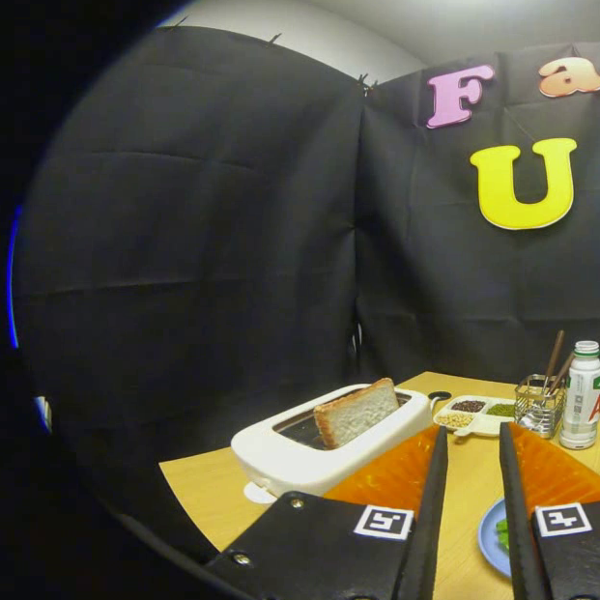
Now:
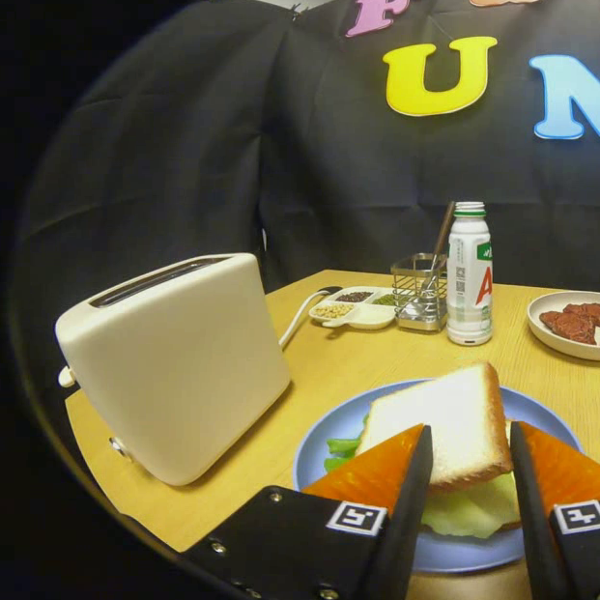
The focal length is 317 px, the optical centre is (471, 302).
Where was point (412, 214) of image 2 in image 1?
[511, 327]
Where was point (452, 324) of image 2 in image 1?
[566, 434]
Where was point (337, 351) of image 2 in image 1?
[468, 455]
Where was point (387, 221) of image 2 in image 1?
[489, 330]
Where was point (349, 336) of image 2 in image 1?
[474, 442]
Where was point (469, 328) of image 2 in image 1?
[580, 438]
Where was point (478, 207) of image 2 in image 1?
[593, 348]
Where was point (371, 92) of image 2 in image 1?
[464, 198]
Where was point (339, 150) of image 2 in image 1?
[439, 258]
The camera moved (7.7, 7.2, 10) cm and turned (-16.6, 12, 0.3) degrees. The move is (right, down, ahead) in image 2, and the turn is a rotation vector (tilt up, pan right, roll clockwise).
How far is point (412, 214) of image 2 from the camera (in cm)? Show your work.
Same point in image 1: (511, 327)
Lens distortion: too large to triangulate
Estimated depth: about 75.2 cm
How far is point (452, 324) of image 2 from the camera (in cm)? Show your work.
Same point in image 1: (566, 434)
Lens distortion: too large to triangulate
Estimated depth: about 42.7 cm
